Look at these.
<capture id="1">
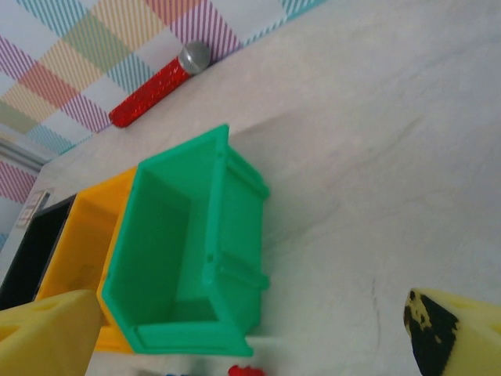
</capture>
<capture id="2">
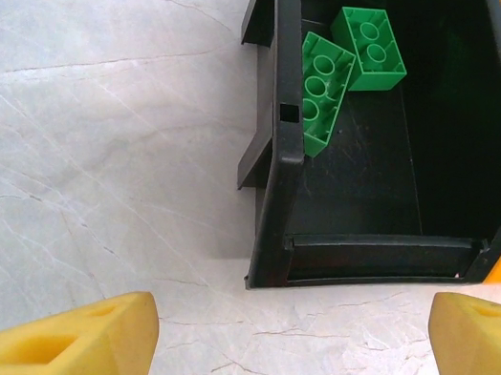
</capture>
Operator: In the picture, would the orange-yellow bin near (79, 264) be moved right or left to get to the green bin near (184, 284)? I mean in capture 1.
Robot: Right
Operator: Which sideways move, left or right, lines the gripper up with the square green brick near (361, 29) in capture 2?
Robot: Right
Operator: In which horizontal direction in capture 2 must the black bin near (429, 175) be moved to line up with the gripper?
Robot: Left
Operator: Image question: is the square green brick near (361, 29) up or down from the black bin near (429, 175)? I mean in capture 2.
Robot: Up
